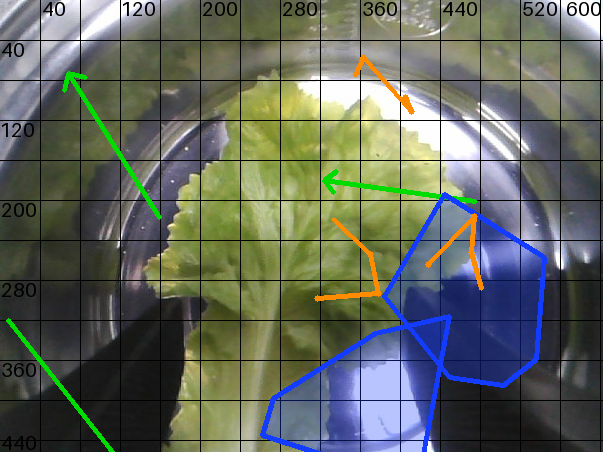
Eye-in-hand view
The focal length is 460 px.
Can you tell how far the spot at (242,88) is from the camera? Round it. The spot at (242,88) sits about 19 centimetres away.
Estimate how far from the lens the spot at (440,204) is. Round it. Somewhere near 13 centimetres.
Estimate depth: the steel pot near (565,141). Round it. That's 14 centimetres.
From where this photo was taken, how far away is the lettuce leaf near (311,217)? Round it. That's 13 centimetres.
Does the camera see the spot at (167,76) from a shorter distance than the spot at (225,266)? no
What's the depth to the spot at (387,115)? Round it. I'd say 19 centimetres.
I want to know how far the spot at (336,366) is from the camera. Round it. 15 centimetres, roughly.
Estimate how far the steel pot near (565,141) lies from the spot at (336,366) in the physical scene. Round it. 10 centimetres
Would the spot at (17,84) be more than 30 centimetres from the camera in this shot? no
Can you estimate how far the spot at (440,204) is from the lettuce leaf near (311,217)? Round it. ~4 centimetres
